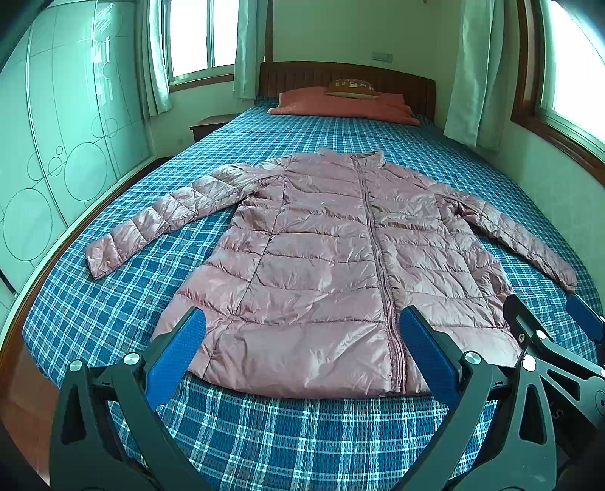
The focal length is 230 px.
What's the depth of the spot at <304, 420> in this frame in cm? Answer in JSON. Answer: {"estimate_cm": 18.4}
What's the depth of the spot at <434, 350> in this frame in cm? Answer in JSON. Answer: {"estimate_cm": 7.3}
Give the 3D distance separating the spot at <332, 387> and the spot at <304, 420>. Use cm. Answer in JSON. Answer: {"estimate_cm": 4.9}
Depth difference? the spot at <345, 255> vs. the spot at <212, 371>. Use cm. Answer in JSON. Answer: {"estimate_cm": 15.1}
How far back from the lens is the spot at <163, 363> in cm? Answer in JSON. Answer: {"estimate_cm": 6.7}
